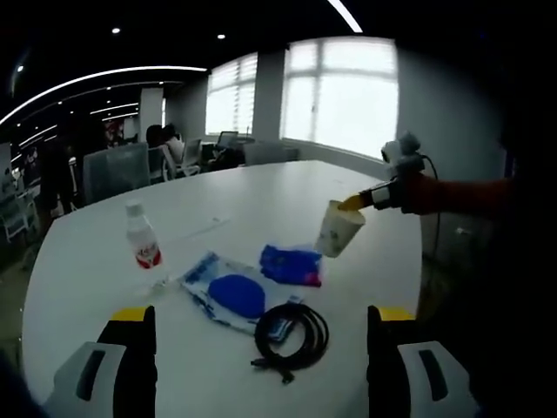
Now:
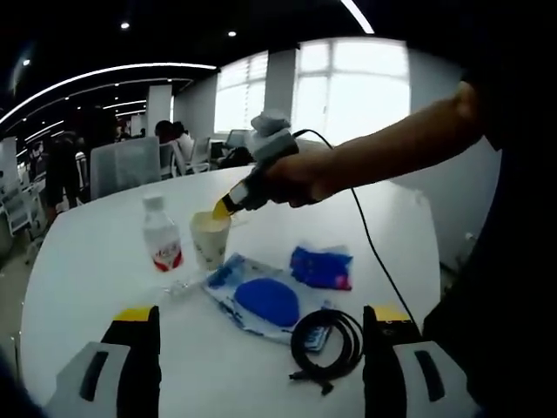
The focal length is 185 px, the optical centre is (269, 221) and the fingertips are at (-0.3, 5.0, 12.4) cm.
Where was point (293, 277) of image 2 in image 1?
[262, 273]
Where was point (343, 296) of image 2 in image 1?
[311, 292]
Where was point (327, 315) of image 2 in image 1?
[292, 309]
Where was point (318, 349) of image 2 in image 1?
[280, 339]
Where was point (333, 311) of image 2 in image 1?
[299, 305]
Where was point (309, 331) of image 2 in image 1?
[273, 323]
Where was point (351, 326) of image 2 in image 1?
[315, 320]
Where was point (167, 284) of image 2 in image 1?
[149, 280]
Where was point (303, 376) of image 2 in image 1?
[264, 364]
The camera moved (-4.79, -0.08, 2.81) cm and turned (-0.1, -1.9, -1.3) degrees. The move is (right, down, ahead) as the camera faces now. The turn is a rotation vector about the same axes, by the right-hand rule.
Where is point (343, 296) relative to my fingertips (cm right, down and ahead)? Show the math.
In image 1: (311, 292)
Lens distortion: too large to triangulate
Depth: about 30.4 cm
Right of the camera: about 13.7 cm
Down from the camera: about 13.9 cm
Offset = (right, down, depth) - fingertips = (13.7, 13.9, 30.4) - (-0.3, 5.0, 12.4) = (14.0, 8.9, 18.0) cm
Between the fingers? no
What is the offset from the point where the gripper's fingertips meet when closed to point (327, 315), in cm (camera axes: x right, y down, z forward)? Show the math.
In image 1: (292, 309)
Lens distortion: too large to triangulate
Depth: about 24.8 cm
Right of the camera: about 8.9 cm
Down from the camera: about 14.5 cm
Offset = (right, down, depth) - fingertips = (8.9, 14.5, 24.8) - (-0.3, 5.0, 12.4) = (9.2, 9.5, 12.4) cm
Between the fingers? no
